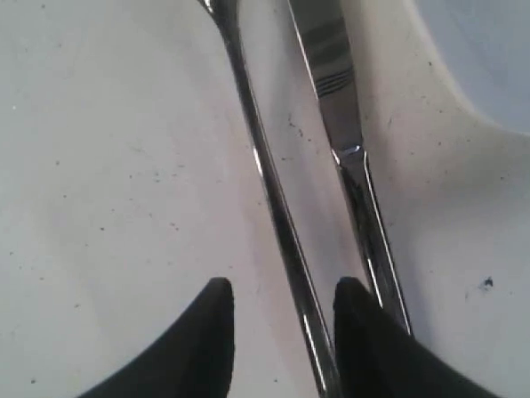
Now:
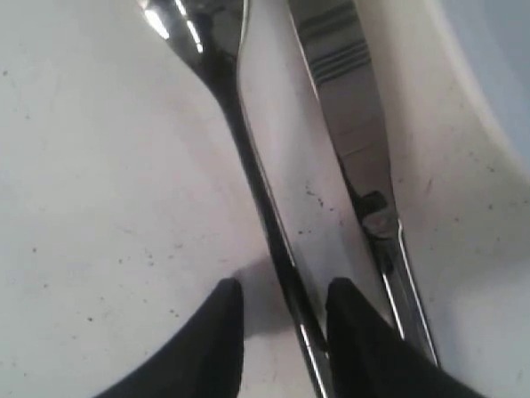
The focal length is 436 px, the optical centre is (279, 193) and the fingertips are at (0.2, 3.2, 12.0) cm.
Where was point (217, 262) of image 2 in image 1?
[213, 181]
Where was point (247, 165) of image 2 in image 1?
[244, 101]
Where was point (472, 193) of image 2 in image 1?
[425, 131]
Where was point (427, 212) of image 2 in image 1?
[388, 146]
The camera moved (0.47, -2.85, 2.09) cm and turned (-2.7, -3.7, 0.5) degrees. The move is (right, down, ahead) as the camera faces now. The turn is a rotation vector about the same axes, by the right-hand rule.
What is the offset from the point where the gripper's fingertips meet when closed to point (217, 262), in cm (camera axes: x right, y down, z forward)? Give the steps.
In image 1: (213, 181)
Lens distortion: small
Without the rotation = (213, 181) rotated by (2.7, 3.7, -0.5) degrees = (241, 161)
Shift in y = 161 − 262 = -101 px
Pixels from centre = 161 − 193 = -32 px
Depth = (focal length × move down − pixels from centre × move ahead) / shift = (436 × (-2.85) − (-32) × 2.09) / (-101) = (-1242.6 − (-66.88)) / (-101) = -1175.72 / (-101) = 11.6 cm
Right of the camera = (x − centre x) × depth / focal length = (217 − 279) × 11.6 / 436 = -1.6 cm
Down from the camera = (y − centre y) × depth / focal length = (262 − 193) × 11.6 / 436 = 1.8 cm
From the fingertips = (right, down, depth) − fingertips = (-1.6, 1.8, 11.6) − (0.2, 3.2, 12.0) = (-1.8, -1.4, -0.4) cm
Between the fingers? maybe
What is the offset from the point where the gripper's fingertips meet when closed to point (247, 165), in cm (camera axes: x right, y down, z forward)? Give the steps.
In image 1: (244, 101)
Lens distortion: small
Without the rotation = (244, 101) rotated by (2.7, 3.7, -0.5) degrees = (271, 80)
Shift in y = 80 − 165 = -85 px
Pixels from centre = 80 − 193 = -113 px
Depth = (focal length × move down − pixels from centre × move ahead) / shift = (436 × (-2.85) − (-113) × 2.09) / (-85) = (-1242.6 − (-236.17)) / (-85) = -1006.43 / (-85) = 11.8 cm
Right of the camera = (x − centre x) × depth / focal length = (247 − 279) × 11.8 / 436 = -0.9 cm
Down from the camera = (y − centre y) × depth / focal length = (165 − 193) × 11.8 / 436 = -0.8 cm
From the fingertips = (right, down, depth) − fingertips = (-0.9, -0.8, 11.8) − (0.2, 3.2, 12.0) = (-1.1, -4.0, -0.2) cm
Between the fingers? no
